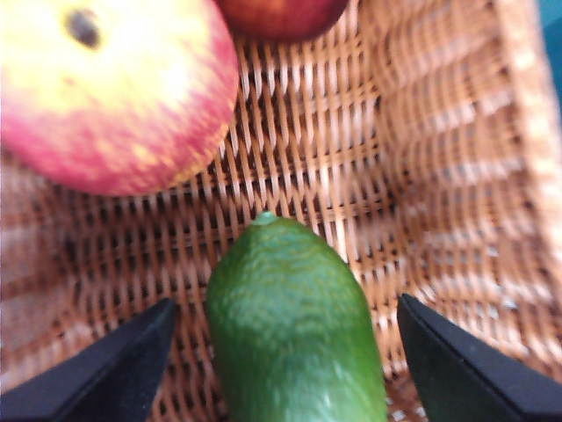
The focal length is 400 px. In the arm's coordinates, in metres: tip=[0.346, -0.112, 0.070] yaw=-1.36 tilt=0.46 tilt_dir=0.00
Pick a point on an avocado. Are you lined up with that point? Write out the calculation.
Avocado: at (293, 338)
Spot straight below the gripper: (290, 307)
Error right in the picture ≈ 0.000 m
Error up in the picture ≈ -0.006 m
Picture right, in the arm's axes = (cos(yaw), sin(yaw)) = (cos(-1.36), sin(-1.36)) = (0.209, -0.978)
Picture up, in the arm's axes = (-sin(yaw), cos(yaw)) = (0.978, 0.209)
Move = error right · picture right + error up · picture up = 0.000 · (0.209, -0.978) + (-0.006) · (0.978, 0.209) = (-0.006, -0.001) m
Target = tip + move = (0.346, -0.112) + (-0.006, -0.001) = (0.340, -0.113) m
Length of the move = √((-0.006)² + (-0.001)²) = 0.006 m
Lined up (within 0.02 m)? 0.006 < 0.02, so yes
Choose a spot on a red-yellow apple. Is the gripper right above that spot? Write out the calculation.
Red-yellow apple: at (105, 88)
Spot straight below the gripper: (290, 307)
Error right in the picture ≈ -0.045 m
Error up in the picture ≈ 0.056 m
Picture right, in the arm's axes = (cos(yaw), sin(yaw)) = (cos(-1.36), sin(-1.36)) = (0.209, -0.978)
Picture up, in the arm's axes = (-sin(yaw), cos(yaw)) = (0.978, 0.209)
Move = error right · picture right + error up · picture up = -0.045 · (0.209, -0.978) + 0.056 · (0.978, 0.209) = (0.045, 0.056) m
Target = tip + move = (0.346, -0.112) + (0.045, 0.056) = (0.391, -0.056) m
Length of the move = √(0.045² + 0.056²) = 0.072 m
Lined up (within 0.02 m)? 0.072 ≥ 0.02, so no
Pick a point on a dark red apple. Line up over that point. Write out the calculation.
Dark red apple: at (281, 13)
Spot straight below the gripper: (290, 307)
Error right in the picture ≈ -0.002 m
Error up in the picture ≈ 0.090 m
Picture right, in the arm's axes = (cos(yaw), sin(yaw)) = (cos(-1.36), sin(-1.36)) = (0.209, -0.978)
Picture up, in the arm's axes = (-sin(yaw), cos(yaw)) = (0.978, 0.209)
Move = error right · picture right + error up · picture up = -0.002 · (0.209, -0.978) + 0.090 · (0.978, 0.209) = (0.088, 0.021) m
Target = tip + move = (0.346, -0.112) + (0.088, 0.021) = (0.434, -0.091) m
Length of the move = √(0.088² + 0.021²) = 0.090 m
Lined up already (within 0.02 m)? 0.090 ≥ 0.02, so no
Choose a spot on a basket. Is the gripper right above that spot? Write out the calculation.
Basket: at (439, 176)
Spot straight below the gripper: (290, 307)
Error right in the picture ≈ 0.059 m
Error up in the picture ≈ 0.045 m
Picture right, in the arm's axes = (cos(yaw), sin(yaw)) = (cos(-1.36), sin(-1.36)) = (0.209, -0.978)
Picture up, in the arm's axes = (-sin(yaw), cos(yaw)) = (0.978, 0.209)
Move = error right · picture right + error up · picture up = 0.059 · (0.209, -0.978) + 0.045 · (0.978, 0.209) = (0.056, -0.048) m
Target = tip + move = (0.346, -0.112) + (0.056, -0.048) = (0.402, -0.160) m
Length of the move = √(0.056² + (-0.048)²) = 0.074 m
Lined up (within 0.02 m)? 0.074 ≥ 0.02, so no
